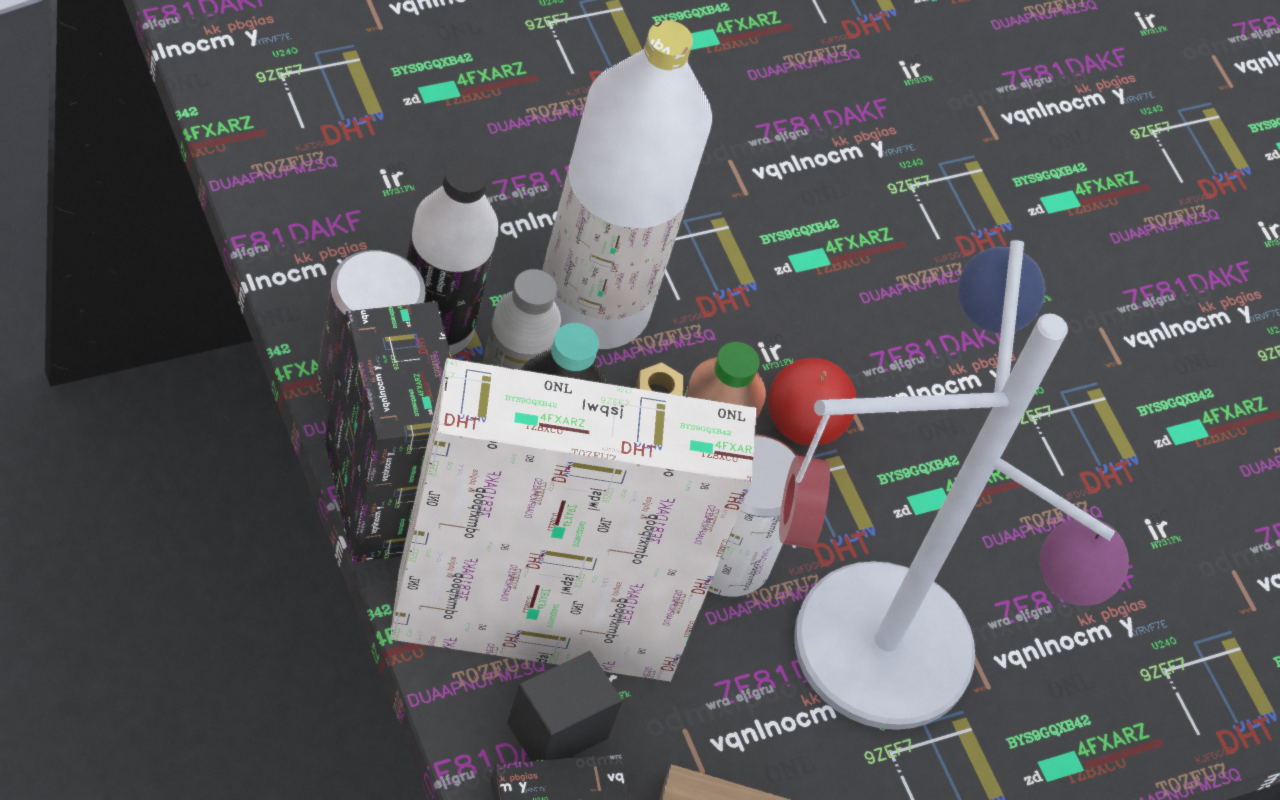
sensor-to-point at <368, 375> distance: 1.9 meters
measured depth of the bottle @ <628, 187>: 2.0 meters
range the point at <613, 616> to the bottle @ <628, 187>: 0.3 meters
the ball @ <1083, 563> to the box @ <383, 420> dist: 0.5 meters
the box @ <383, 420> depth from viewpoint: 1.9 meters
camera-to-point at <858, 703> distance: 2.0 meters
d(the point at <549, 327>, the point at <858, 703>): 0.3 meters
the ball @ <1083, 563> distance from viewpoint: 1.8 meters
